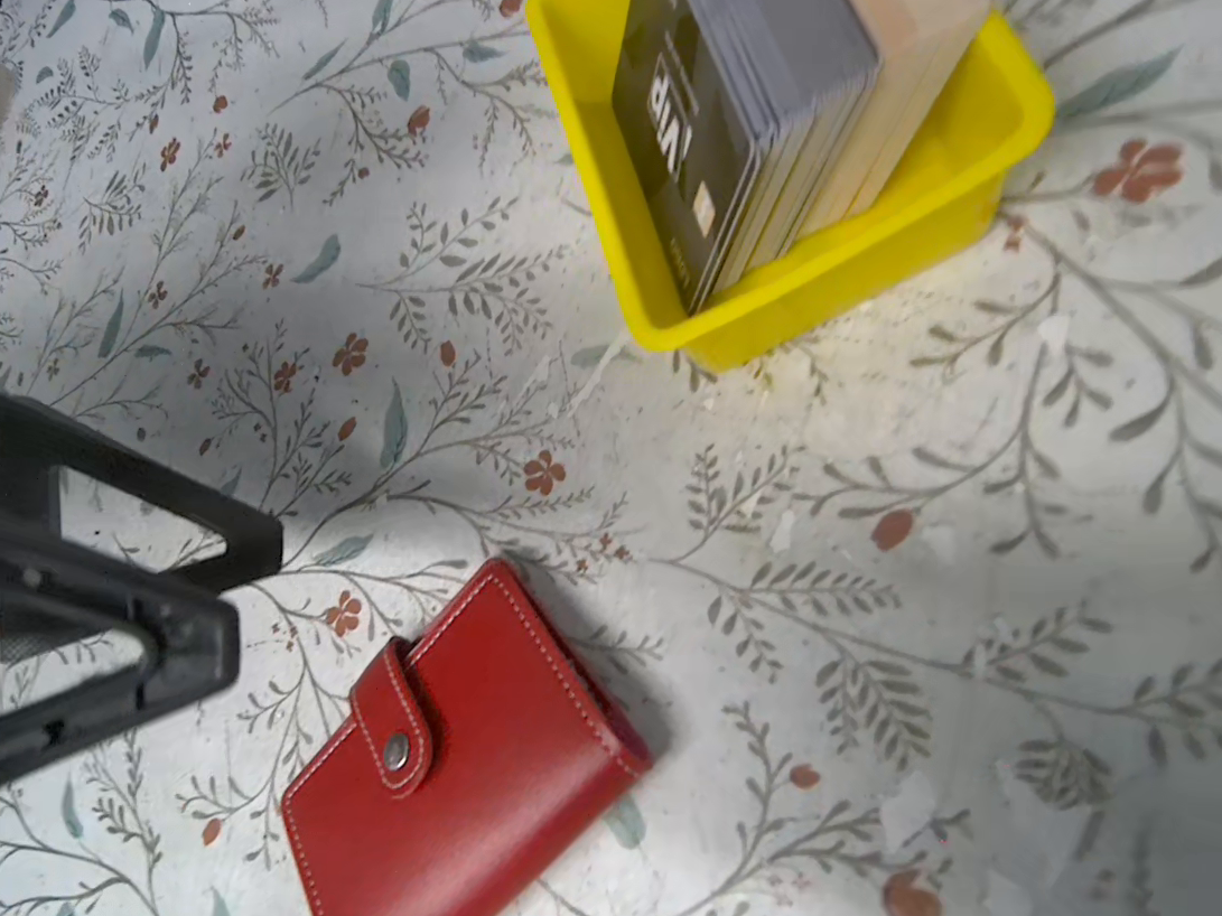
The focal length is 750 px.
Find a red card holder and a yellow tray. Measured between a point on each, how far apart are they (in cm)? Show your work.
Red card holder: at (485, 749), depth ≈ 20.4 cm
Yellow tray: at (994, 115), depth ≈ 16.3 cm
Offset across the image ≈ 17.9 cm
Depth offset = 20.4 - 16.3 = 4.1 cm
Straight-line distance = √(offset across the image² + depth offset²) = √(17.9² + 4.1²) = 18.4 cm
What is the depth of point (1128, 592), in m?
0.158
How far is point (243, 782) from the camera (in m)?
0.272
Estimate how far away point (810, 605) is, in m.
0.189
